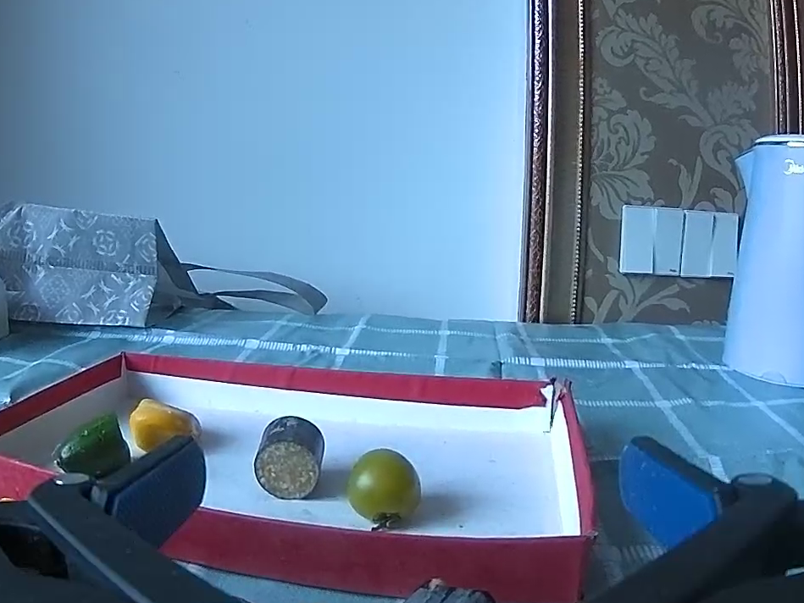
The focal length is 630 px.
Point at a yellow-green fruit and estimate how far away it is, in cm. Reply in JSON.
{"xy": [385, 484], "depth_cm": 28.2}
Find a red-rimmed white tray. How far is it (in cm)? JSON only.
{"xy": [502, 522], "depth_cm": 29.0}
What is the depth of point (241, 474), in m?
0.329
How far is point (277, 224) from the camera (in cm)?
87.0
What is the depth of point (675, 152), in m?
0.780
